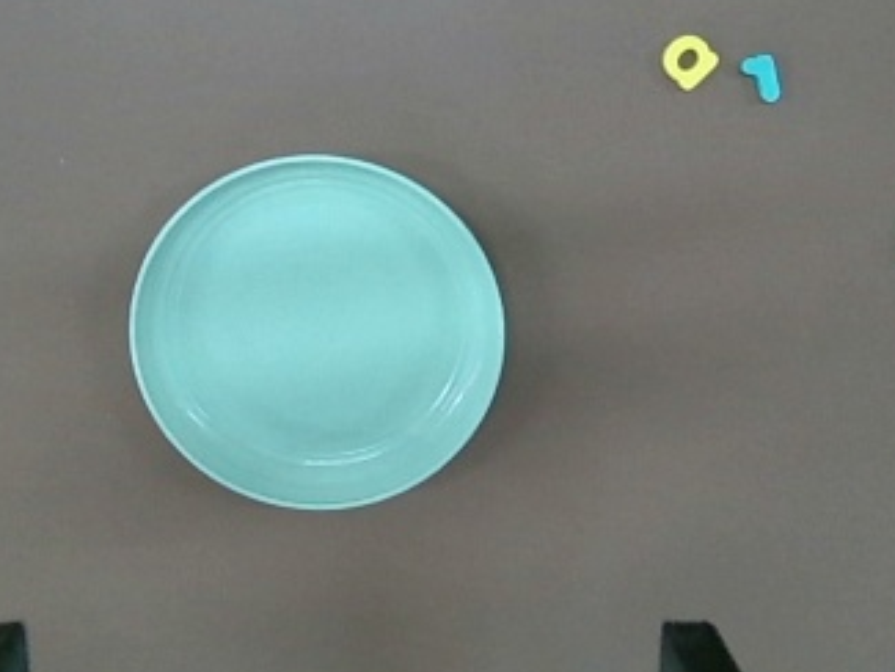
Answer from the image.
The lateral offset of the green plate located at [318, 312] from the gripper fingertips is 1.7 inches to the left.
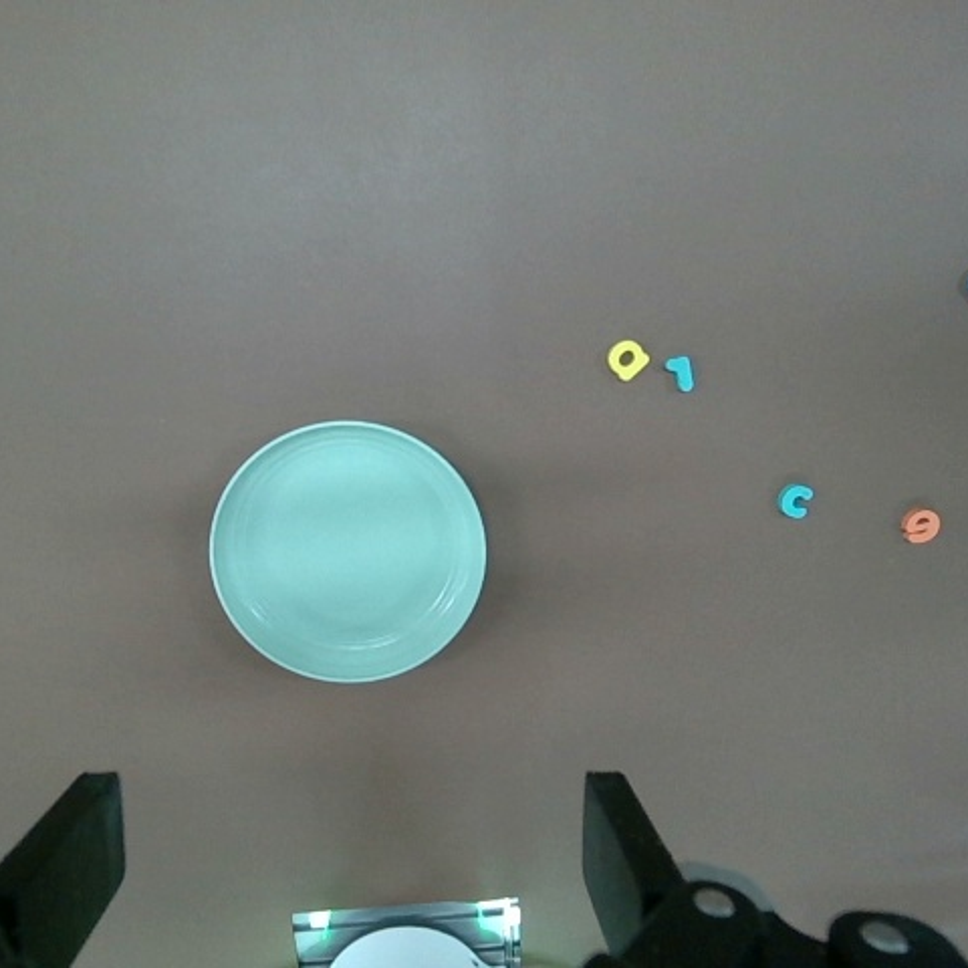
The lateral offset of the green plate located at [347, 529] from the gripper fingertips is 1.3 inches to the left.
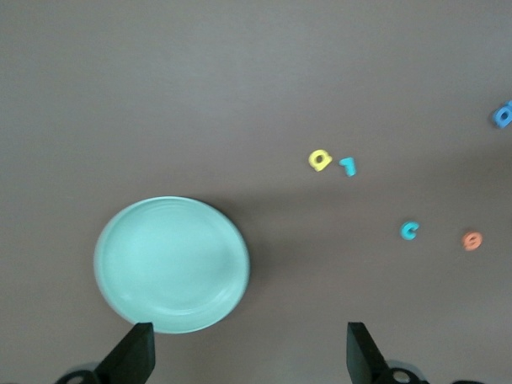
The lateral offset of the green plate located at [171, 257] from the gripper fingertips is 5.1 inches to the left.
